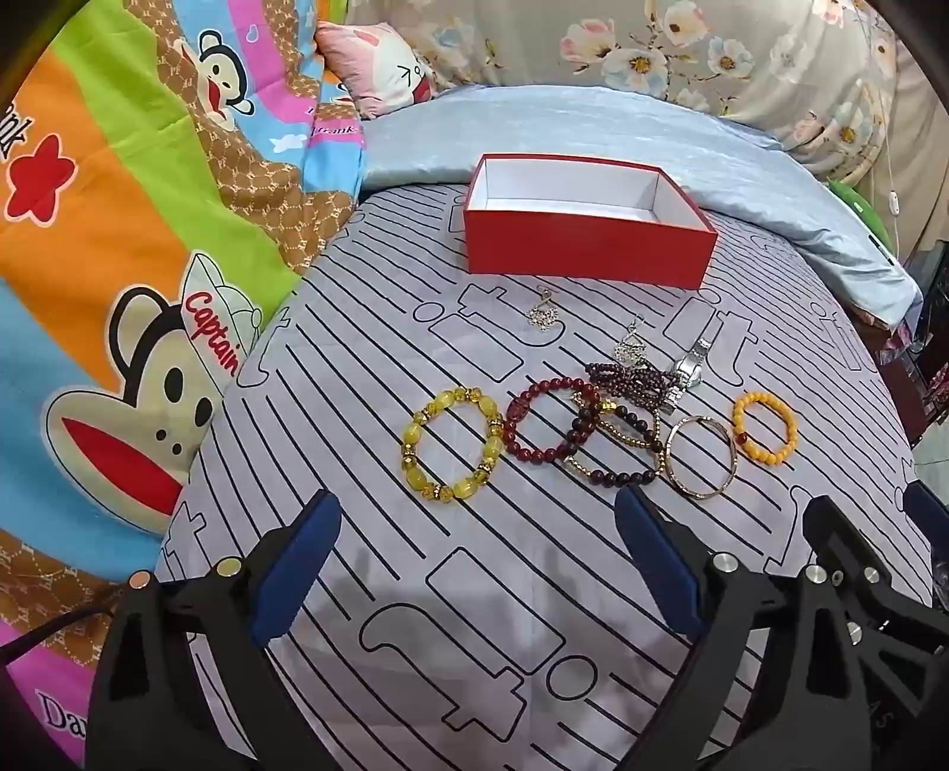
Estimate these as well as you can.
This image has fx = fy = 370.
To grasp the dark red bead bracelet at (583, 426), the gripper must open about 0.057 metres.
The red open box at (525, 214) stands 0.064 metres high.
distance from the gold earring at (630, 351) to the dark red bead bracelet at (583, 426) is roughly 0.081 metres
